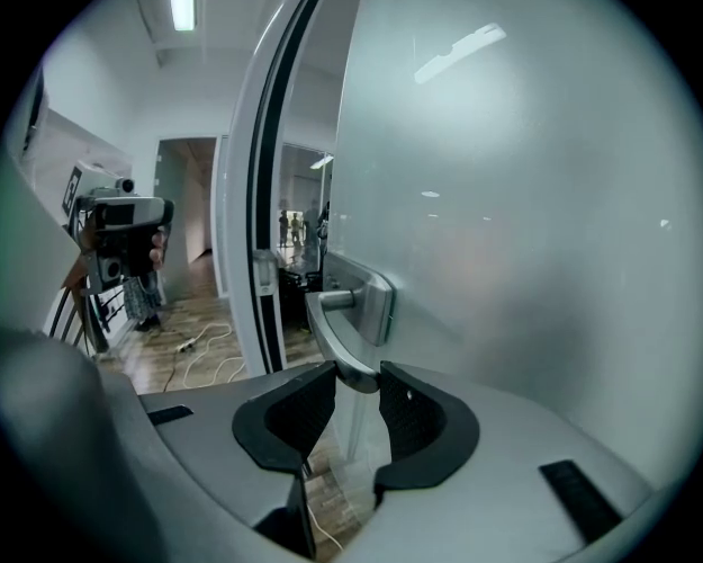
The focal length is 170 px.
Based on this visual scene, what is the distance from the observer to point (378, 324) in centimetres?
16.1

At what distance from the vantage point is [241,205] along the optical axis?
18.6 centimetres

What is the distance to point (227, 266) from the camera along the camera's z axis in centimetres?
19.9

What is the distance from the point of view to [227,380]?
95.9 centimetres

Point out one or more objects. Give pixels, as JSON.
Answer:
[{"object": "handle", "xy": [330, 337]}]

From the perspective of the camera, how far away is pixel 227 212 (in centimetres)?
18.1
